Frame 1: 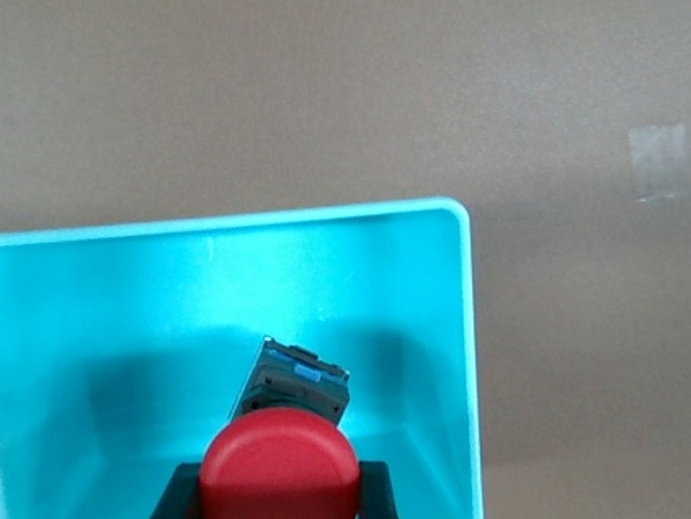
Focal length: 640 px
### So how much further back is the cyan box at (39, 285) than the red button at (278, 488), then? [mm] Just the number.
58

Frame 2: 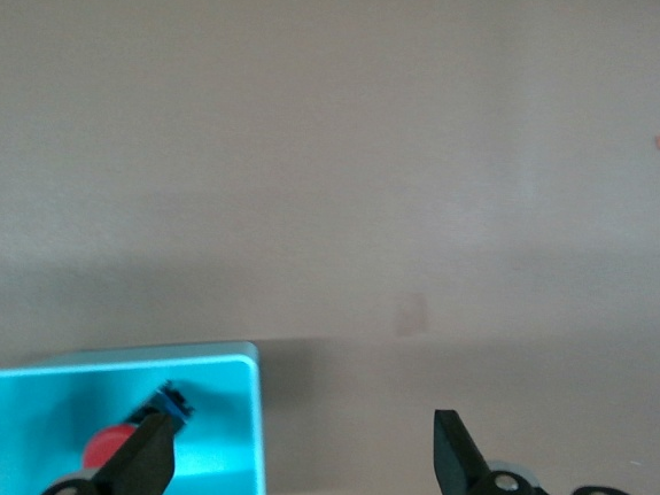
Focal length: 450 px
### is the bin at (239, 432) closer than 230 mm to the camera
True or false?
False.

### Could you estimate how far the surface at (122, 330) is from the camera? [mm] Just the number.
308

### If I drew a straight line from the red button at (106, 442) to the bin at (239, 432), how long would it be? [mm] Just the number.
102

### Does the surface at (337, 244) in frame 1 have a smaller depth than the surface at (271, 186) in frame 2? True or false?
True.

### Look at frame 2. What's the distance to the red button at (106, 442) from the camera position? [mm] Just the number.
232

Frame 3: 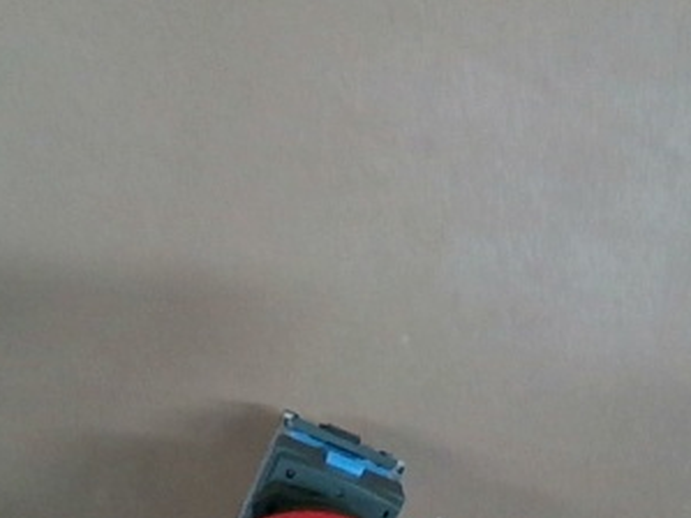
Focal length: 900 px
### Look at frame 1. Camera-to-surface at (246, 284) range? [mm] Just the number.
252

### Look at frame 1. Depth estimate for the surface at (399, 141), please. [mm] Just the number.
253

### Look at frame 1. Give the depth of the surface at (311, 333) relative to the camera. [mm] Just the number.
258

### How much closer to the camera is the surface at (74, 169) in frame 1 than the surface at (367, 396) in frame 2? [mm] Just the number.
81

